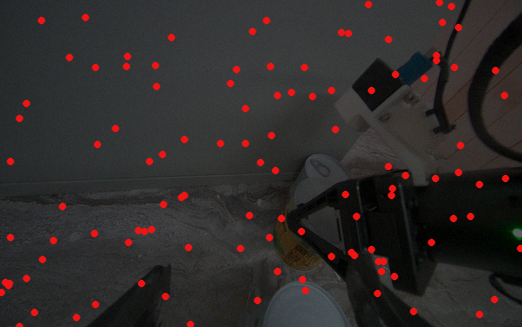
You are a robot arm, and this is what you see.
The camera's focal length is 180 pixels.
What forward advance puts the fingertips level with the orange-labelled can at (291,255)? 8.9 centimetres
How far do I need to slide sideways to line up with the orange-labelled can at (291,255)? 4.4 centimetres to the right
